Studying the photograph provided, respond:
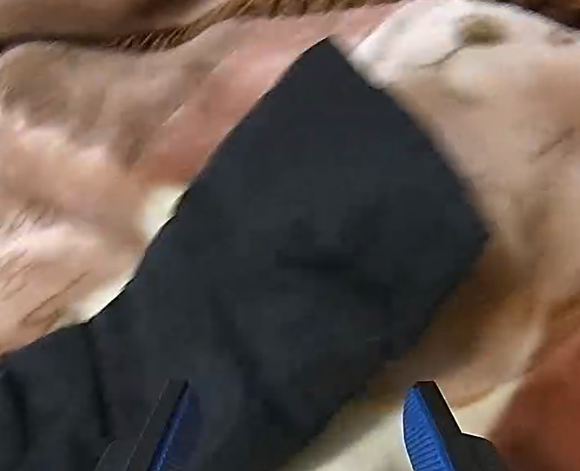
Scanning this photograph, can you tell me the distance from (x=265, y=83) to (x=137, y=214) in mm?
111

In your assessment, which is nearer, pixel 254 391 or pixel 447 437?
pixel 447 437

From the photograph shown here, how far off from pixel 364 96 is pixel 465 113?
0.134 feet

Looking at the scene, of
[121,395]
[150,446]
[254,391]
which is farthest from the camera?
[121,395]

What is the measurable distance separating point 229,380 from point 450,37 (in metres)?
0.18

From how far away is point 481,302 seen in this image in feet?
0.55

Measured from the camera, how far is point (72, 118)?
0.41 m

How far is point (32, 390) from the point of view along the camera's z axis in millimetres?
240

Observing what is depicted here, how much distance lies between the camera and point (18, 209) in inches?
16.41

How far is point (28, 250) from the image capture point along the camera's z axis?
1.188 ft

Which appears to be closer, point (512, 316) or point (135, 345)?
point (512, 316)

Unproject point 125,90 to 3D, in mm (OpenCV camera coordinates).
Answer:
(-130, -117, 376)

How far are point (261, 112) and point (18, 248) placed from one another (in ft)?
0.87

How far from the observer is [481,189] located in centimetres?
17.0

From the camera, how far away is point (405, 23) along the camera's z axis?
232 mm

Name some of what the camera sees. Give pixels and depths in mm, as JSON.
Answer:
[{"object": "sleeve", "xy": [301, 243], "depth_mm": 191}]

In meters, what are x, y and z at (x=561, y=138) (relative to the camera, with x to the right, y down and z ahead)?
(0.100, -0.038, 0.166)

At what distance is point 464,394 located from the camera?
0.17 meters
